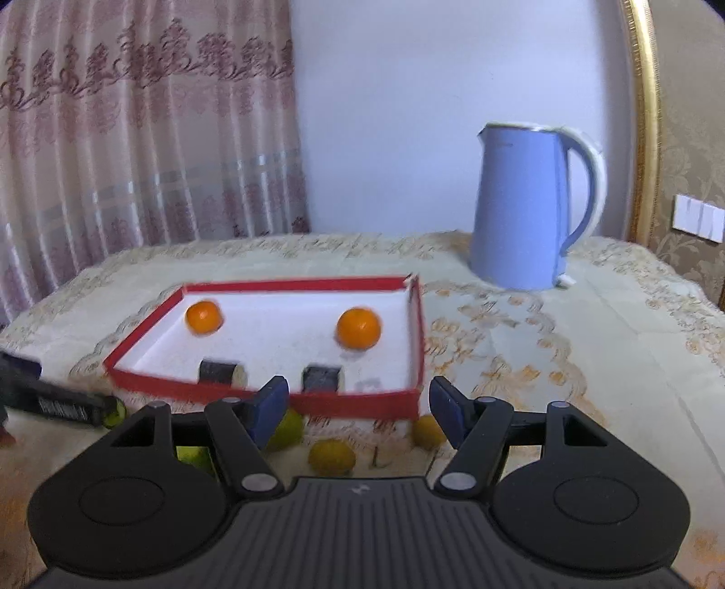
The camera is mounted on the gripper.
**Question:** From the camera's point of view, is point (437, 271) more than 0.2 m away? (yes/no)
**Answer:** Yes

**Question:** What is the depth value of point (136, 64)?
**Answer:** About 0.696 m

**Question:** How much distance separates the camera from point (183, 118)?
**Answer:** About 0.879 m

**Question:** Quick one: depth of point (435, 366)?
**Answer:** About 0.311 m

**Question:** How far would I have to move to get from point (141, 378) to point (183, 118) in a straight line?
**Answer:** About 0.981 m

